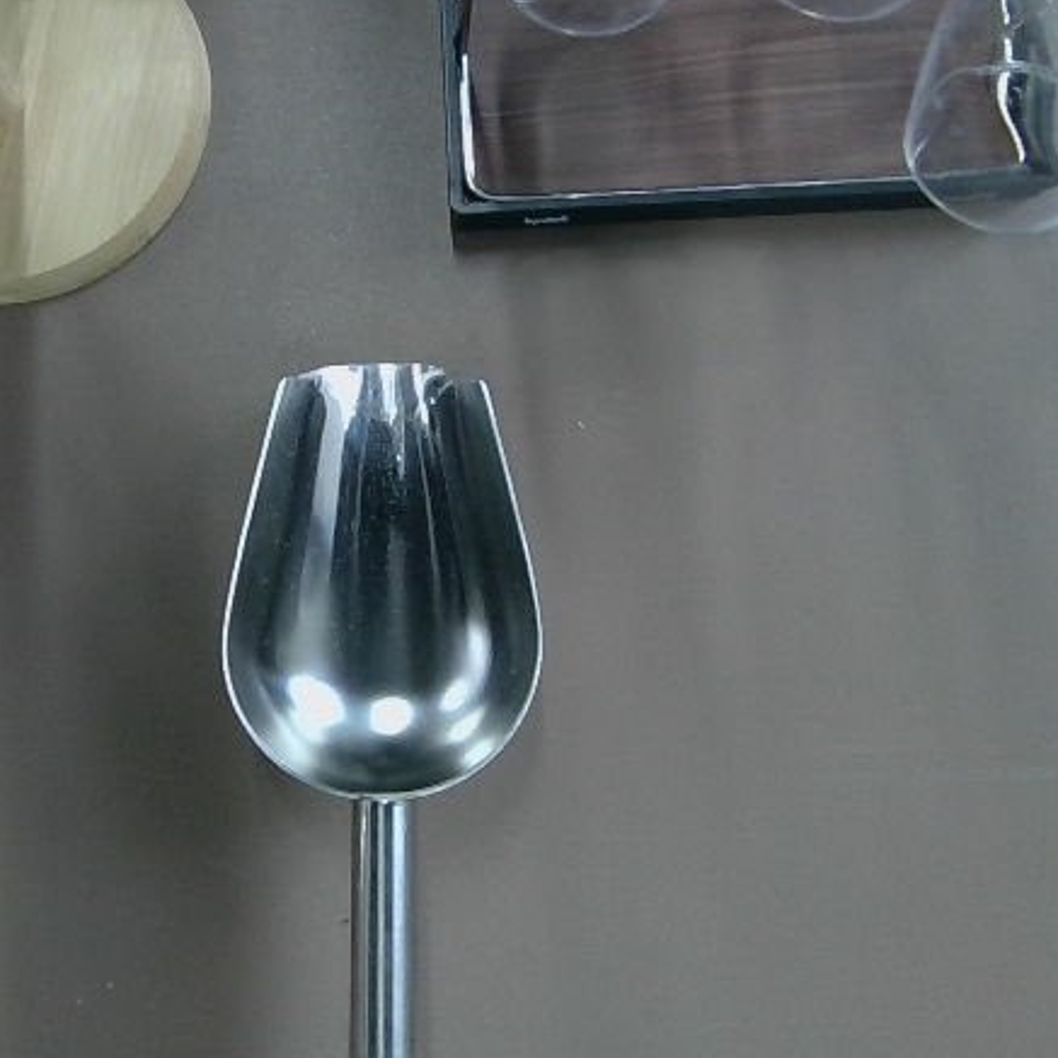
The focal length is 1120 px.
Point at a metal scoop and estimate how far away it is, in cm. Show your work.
Pixel: (383, 645)
Endpoints: (236, 710), (526, 710)
Apparent size = 526 - 236 = 290 px
Real size ≈ 8.7 cm
Distance = focal length * real size / apparent size = 1120 * 8.7 / 290 = 33.6 cm
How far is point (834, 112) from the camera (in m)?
0.399
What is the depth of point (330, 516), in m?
0.369
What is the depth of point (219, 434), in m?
0.395
